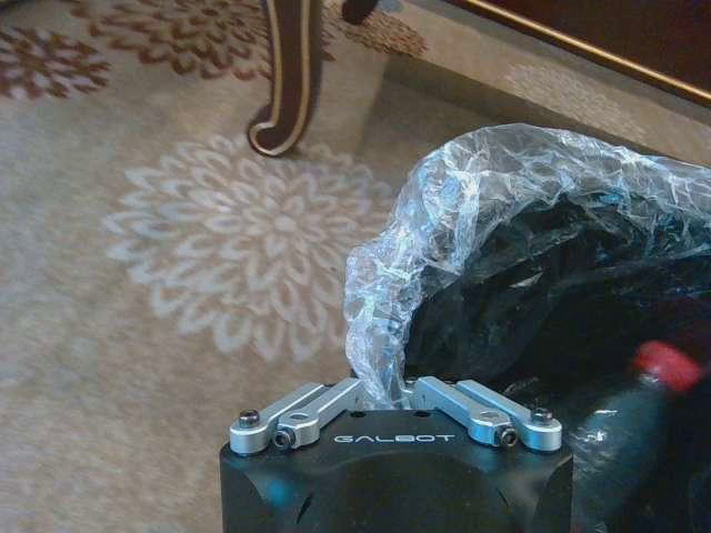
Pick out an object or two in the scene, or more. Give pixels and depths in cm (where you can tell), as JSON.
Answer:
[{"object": "crinkled clear liner", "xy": [489, 189]}, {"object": "curved table leg", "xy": [287, 78], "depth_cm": 64.0}]

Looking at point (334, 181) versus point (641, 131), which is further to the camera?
point (641, 131)

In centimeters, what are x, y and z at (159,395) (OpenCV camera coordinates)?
(-20.3, 12.6, 44.4)

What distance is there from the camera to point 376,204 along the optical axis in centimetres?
73.9

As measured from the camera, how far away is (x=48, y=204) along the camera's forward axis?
553 mm

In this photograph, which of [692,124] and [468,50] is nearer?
[468,50]

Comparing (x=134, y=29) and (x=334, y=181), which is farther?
(x=134, y=29)

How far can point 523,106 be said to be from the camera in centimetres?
119.6

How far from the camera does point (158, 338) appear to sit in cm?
48.2

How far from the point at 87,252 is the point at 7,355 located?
14.6cm

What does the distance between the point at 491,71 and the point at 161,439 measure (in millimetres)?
1297

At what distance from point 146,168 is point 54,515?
1.507 ft

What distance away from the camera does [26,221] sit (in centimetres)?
52.8

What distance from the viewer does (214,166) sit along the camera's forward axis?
2.255ft

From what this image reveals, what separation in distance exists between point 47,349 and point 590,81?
5.648ft

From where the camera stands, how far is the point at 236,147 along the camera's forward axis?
2.404 ft

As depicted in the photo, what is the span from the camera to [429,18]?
4.753 ft

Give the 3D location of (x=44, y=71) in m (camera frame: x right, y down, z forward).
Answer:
(-0.519, -0.332, 0.717)
